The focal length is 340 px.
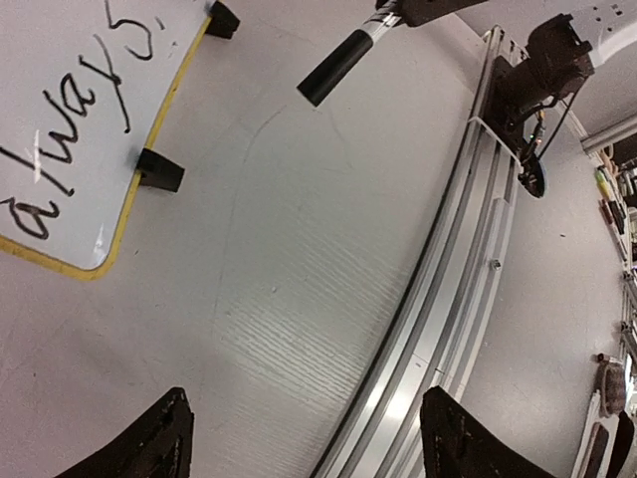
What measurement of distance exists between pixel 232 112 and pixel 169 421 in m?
0.23

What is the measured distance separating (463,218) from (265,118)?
203 millimetres

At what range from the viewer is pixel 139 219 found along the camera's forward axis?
7.95 inches

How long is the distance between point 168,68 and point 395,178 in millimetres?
207

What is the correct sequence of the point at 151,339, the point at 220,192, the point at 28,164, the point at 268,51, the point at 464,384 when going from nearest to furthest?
the point at 28,164
the point at 151,339
the point at 220,192
the point at 464,384
the point at 268,51

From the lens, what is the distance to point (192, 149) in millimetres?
228

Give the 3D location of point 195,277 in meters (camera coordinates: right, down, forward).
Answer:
(-0.073, 0.028, 0.207)

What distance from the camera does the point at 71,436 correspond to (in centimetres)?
14.7

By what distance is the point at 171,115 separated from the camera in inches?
8.98

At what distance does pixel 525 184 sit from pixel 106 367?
0.46 metres

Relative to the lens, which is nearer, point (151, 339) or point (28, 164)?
point (28, 164)

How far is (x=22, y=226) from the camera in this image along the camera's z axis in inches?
4.45

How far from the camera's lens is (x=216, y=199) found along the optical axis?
22.6cm

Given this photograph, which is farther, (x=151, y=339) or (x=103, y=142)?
(x=151, y=339)

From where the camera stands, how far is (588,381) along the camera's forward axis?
1.135ft

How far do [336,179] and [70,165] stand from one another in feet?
0.63

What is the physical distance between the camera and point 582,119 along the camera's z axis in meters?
0.51

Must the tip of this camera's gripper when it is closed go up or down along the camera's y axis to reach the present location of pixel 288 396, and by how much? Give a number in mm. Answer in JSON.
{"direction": "down", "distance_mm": 58}

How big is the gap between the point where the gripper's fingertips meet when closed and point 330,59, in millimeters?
130

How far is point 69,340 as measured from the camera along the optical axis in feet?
0.54

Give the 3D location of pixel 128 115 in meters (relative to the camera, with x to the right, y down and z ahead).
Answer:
(-0.106, -0.069, 0.171)

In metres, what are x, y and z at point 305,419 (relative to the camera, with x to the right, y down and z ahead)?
(-0.003, 0.128, 0.208)

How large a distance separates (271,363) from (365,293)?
0.09 metres

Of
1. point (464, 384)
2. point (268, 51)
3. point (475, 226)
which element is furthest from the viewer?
point (475, 226)

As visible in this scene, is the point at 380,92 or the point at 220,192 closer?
the point at 220,192

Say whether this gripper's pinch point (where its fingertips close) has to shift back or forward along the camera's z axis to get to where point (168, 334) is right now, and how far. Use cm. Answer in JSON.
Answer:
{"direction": "forward", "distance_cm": 9.7}

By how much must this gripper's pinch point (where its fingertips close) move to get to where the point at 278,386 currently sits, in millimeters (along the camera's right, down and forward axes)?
(-21, 50, 115)
